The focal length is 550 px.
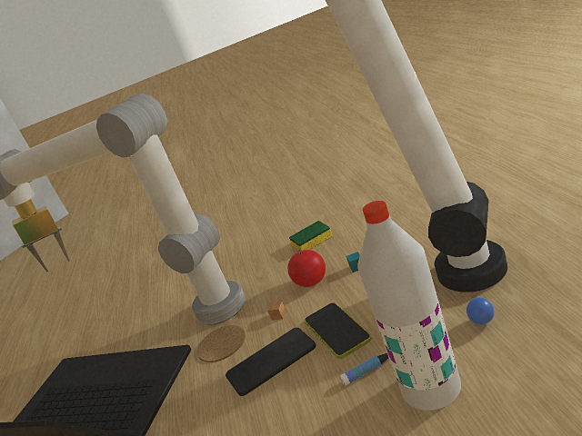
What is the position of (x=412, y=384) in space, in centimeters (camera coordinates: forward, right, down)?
(76.1, 16.8, 23.0)

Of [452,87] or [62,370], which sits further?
[452,87]

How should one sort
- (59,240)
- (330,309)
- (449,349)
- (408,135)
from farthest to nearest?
(59,240) > (330,309) > (408,135) > (449,349)

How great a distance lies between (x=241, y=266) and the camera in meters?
1.329

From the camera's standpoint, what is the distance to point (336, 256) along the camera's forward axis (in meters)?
1.220

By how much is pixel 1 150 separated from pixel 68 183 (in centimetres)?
64.7

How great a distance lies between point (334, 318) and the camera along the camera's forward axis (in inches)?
40.04

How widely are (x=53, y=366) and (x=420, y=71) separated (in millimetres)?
1746

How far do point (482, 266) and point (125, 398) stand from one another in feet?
2.248

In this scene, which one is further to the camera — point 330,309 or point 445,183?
point 330,309

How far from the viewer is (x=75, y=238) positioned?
191.4 centimetres

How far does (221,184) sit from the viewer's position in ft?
6.177

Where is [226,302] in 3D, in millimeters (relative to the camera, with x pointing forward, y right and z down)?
(1143, -133, 174)

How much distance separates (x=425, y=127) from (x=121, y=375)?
0.740 m

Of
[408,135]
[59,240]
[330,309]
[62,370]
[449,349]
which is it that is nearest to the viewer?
[449,349]

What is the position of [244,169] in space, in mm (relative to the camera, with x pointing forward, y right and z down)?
(1942, -165, -171)

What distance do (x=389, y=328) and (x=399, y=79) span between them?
374 millimetres

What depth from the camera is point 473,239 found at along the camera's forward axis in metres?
0.915

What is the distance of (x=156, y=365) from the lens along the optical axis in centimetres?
107.2

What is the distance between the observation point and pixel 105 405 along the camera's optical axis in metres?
1.017

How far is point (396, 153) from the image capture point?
5.257 ft

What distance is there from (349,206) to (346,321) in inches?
18.41

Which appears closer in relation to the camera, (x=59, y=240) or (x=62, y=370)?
(x=62, y=370)
